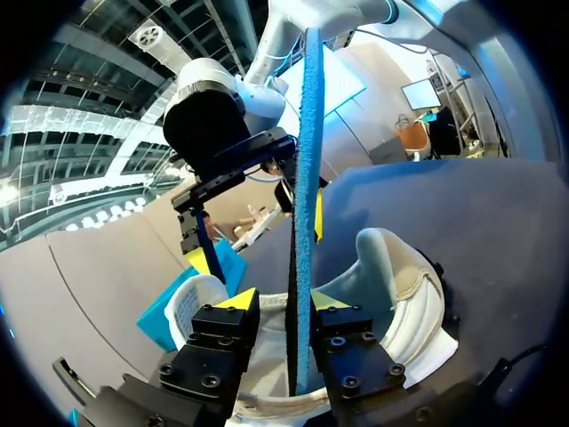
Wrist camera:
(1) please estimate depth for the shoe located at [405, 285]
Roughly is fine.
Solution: About 3 in.
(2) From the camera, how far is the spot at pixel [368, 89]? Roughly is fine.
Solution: About 68 in.
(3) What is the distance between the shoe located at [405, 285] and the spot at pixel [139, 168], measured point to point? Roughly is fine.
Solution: About 311 in.
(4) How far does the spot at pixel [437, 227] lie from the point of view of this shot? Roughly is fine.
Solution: About 8 in.
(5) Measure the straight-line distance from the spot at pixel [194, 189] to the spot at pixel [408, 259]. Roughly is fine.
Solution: About 7 in.
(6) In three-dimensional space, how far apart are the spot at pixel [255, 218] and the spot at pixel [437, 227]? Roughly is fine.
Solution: About 76 in.
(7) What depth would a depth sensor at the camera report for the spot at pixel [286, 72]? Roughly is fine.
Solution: About 58 in.
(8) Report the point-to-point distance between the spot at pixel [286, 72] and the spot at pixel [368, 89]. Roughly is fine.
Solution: About 41 in.
